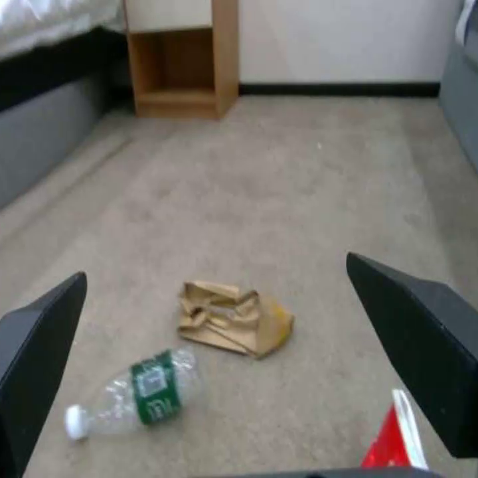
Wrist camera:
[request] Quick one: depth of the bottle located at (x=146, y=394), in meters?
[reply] 0.400 m.
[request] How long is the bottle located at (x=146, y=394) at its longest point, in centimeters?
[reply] 17.7 cm.
